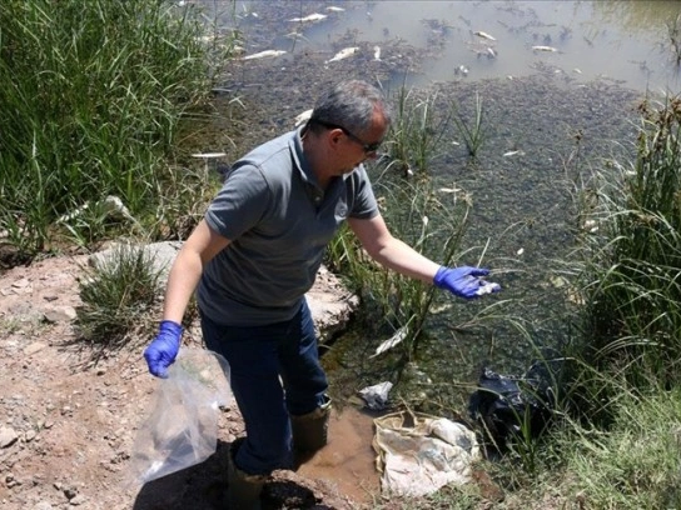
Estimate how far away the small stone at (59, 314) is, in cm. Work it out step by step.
Endpoints: (43, 316), (75, 311)
Real span ≈ 15.4 cm
Span in the image = √((75 - 43)² + (316 - 311)²) = 32 px
Focal length ≈ 840 px
Distance from the camera = focal length · real span / span in the image = 840 · 15.4 / 32 = 404.2 cm
